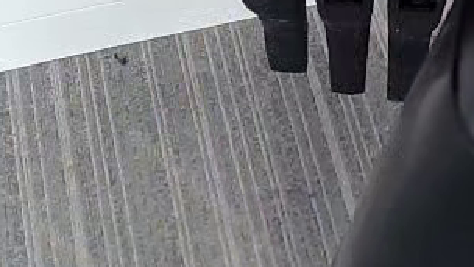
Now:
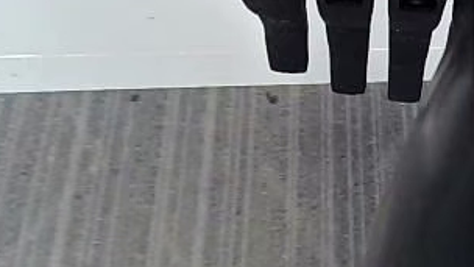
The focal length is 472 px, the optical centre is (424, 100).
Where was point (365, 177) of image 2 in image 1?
[245, 118]
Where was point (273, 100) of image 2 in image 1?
[128, 61]
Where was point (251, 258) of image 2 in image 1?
[140, 223]
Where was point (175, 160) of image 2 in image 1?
[32, 144]
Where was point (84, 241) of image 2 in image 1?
out of view
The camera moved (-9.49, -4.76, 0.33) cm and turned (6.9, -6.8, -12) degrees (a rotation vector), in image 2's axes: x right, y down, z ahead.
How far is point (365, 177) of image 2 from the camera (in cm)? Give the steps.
In image 1: (245, 118)
Lens distortion: small
Corrected for the turn = (245, 118) rotated by (-6.9, 6.8, 12) degrees = (300, 142)
Disparity in x = 300 - 365 = -65 px
Pixels from centre = 300 - 424 = -124 px
Depth = (focal length * move right - pixels from centre * move ahead) / disparity = (472 * (-9.49) - (-124) * 0.33) / (-65) = (-4479.28 - (-40.92)) / (-65) = -4438.36 / (-65) = 68.3 cm
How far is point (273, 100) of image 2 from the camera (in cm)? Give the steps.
In image 1: (128, 61)
Lens distortion: small
Corrected for the turn = (128, 61) rotated by (-6.9, 6.8, 12) degrees = (211, 67)
Disparity in x = 211 - 273 = -62 px
Pixels from centre = 211 - 424 = -213 px
Depth = (focal length * move right - pixels from centre * move ahead) / disparity = (472 * (-9.49) - (-213) * 0.33) / (-62) = (-4479.28 - (-70.29)) / (-62) = -4408.99 / (-62) = 71.1 cm
